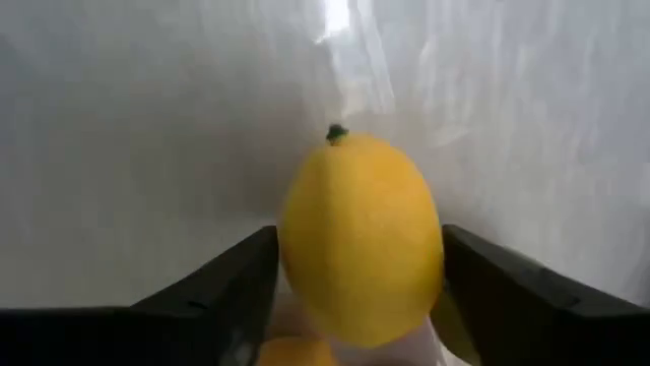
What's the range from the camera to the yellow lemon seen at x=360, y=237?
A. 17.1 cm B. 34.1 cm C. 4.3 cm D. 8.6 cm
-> D
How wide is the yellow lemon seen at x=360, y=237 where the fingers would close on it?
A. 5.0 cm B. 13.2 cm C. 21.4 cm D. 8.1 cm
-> A
